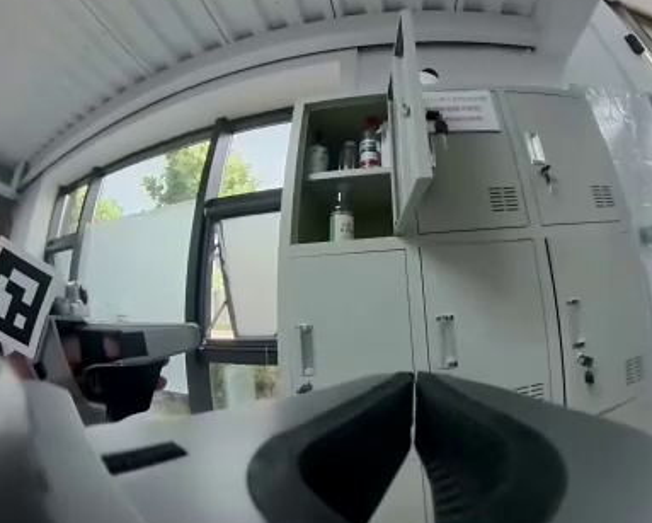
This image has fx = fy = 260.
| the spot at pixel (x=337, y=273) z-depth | 56.0 centimetres |
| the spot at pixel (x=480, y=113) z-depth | 52.0 centimetres |
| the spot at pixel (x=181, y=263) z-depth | 169.7 centimetres |
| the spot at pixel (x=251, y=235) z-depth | 163.4 centimetres |
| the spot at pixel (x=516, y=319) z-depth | 41.7 centimetres |
